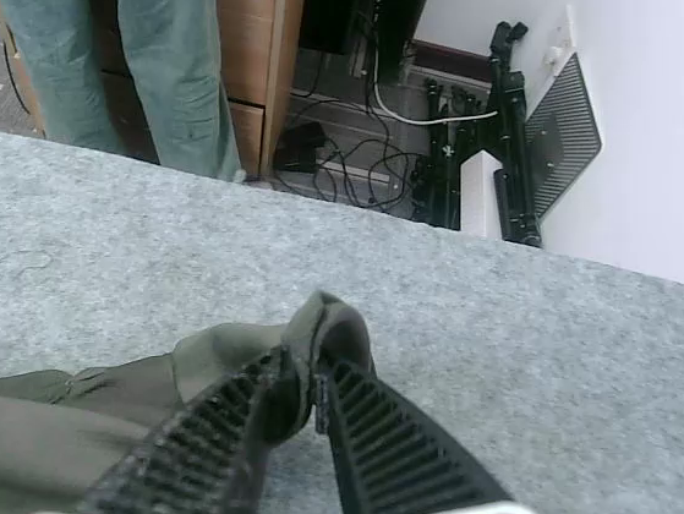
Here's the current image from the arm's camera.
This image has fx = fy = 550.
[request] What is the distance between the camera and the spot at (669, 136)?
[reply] 732 mm.
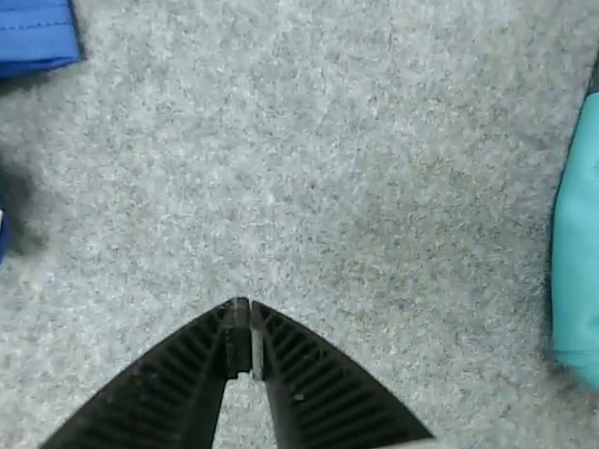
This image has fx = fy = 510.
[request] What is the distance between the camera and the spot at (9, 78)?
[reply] 162 mm.
